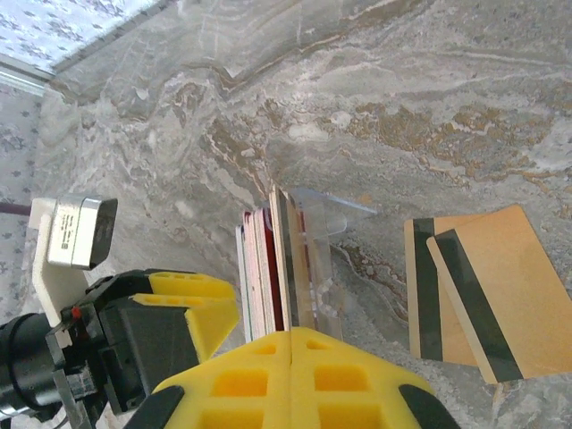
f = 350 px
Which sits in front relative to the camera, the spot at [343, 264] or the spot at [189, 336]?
the spot at [189, 336]
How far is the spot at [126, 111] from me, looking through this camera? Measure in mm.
454 mm
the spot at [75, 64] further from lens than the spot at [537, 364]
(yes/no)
yes
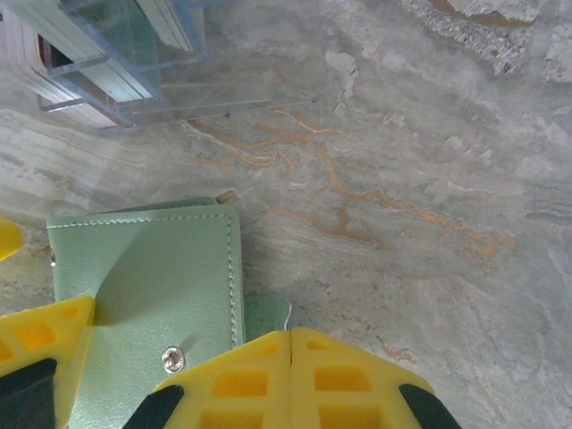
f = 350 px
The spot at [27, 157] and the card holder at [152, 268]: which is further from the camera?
the spot at [27, 157]
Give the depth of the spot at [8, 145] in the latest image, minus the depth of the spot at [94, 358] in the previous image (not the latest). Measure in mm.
-35 mm
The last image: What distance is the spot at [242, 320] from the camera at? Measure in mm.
116 mm
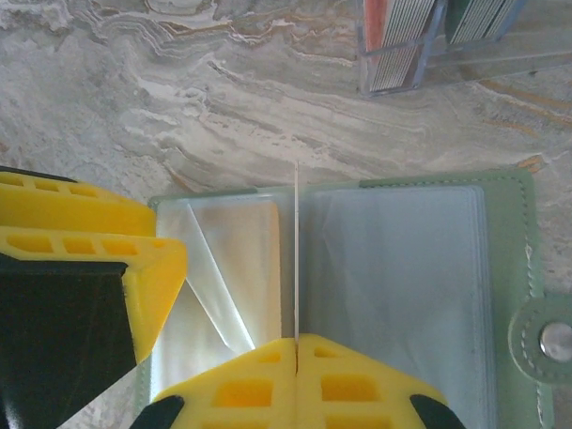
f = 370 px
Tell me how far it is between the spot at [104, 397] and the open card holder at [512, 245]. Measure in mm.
190 mm
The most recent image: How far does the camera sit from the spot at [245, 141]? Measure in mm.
166 mm
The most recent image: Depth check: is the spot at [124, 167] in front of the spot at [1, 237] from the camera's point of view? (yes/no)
no
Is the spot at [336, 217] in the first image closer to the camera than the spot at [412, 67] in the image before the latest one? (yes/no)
no
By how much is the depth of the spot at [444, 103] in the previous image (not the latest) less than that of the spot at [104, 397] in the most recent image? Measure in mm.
53 mm
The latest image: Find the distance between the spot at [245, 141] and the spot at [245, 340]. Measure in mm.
86 mm
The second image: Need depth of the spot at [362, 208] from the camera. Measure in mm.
129 mm
